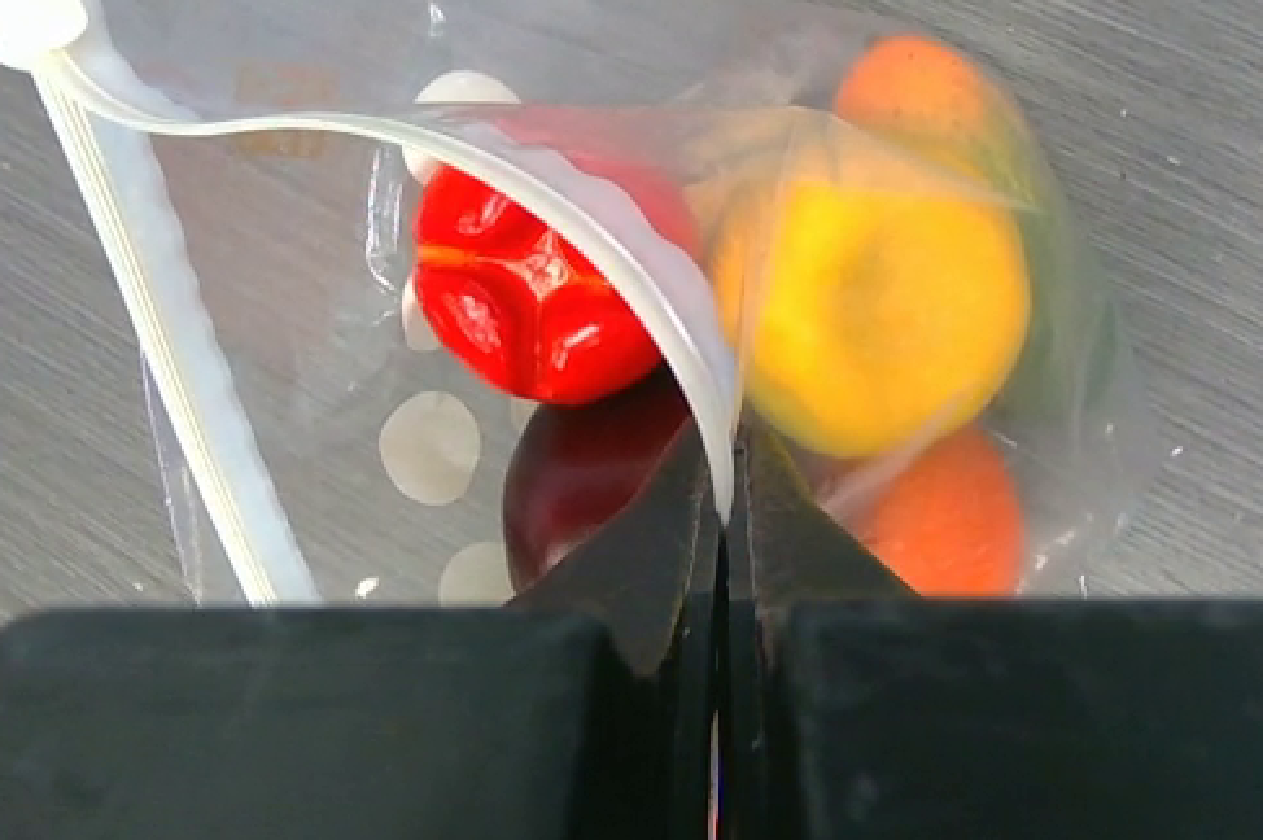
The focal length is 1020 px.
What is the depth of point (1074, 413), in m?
0.320
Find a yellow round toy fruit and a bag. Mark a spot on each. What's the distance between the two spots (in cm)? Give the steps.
Yellow round toy fruit: pixel (872, 291), depth ≈ 21.6 cm
Bag: pixel (774, 200), depth ≈ 21.9 cm
Difference in the image plane ≈ 2.8 cm
Depth difference = 21.9 - 21.6 = 0.3 cm
Straight-line distance = √(difference in the image plane² + depth difference²) = √(2.8² + 0.3²) = 2.8 cm
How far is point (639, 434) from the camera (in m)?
0.230
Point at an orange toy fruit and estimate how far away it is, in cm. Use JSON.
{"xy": [947, 527], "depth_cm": 25.1}
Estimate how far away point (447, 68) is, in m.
0.354
